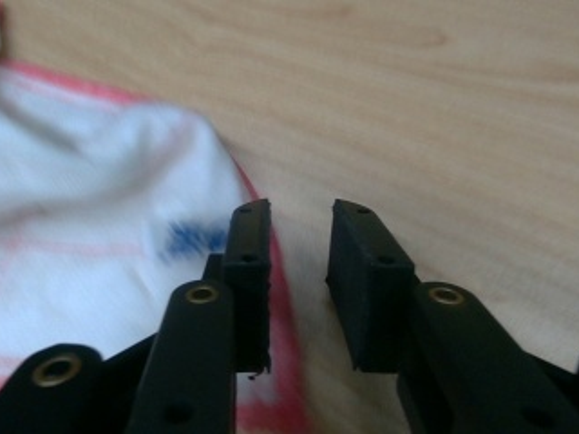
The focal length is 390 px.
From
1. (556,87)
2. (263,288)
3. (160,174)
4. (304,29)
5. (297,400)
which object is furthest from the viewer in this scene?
(304,29)

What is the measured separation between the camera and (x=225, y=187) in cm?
11.7

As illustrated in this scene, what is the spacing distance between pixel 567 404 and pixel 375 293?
3.2 cm

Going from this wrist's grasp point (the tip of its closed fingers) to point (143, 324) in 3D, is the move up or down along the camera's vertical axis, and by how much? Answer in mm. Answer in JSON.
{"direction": "down", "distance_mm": 19}

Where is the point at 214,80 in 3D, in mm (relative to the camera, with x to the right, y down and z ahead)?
(-31, -55, 157)

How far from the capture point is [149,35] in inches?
6.79

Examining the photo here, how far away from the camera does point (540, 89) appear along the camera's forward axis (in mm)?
147

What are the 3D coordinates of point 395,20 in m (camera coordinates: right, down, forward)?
(0.044, -0.082, 0.167)

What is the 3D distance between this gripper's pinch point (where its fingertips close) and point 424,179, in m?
0.052

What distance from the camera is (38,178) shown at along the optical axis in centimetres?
12.5

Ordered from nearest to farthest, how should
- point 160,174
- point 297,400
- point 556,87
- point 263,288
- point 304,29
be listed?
point 263,288, point 297,400, point 160,174, point 556,87, point 304,29

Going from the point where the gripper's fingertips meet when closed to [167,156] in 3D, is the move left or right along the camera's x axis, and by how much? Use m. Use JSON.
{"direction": "left", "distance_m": 0.041}

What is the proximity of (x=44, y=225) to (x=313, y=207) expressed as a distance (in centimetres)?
8.6

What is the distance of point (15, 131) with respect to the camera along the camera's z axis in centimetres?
13.5

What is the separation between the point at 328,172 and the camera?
0.443ft

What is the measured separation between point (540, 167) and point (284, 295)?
0.303 feet

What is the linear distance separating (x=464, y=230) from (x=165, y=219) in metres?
0.090

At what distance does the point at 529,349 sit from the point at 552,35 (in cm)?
12.3

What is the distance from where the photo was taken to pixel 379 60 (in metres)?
0.157

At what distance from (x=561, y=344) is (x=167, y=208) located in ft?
0.375

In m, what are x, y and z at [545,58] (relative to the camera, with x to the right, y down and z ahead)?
(0.095, -0.059, 0.153)

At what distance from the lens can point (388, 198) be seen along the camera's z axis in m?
0.130

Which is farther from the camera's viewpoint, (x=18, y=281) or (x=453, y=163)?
(x=453, y=163)

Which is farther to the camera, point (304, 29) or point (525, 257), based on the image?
point (304, 29)

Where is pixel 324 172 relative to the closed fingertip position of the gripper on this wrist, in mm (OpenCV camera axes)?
(11, -24, 22)

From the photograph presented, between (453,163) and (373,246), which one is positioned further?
(453,163)

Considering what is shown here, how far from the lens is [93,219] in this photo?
0.117 meters
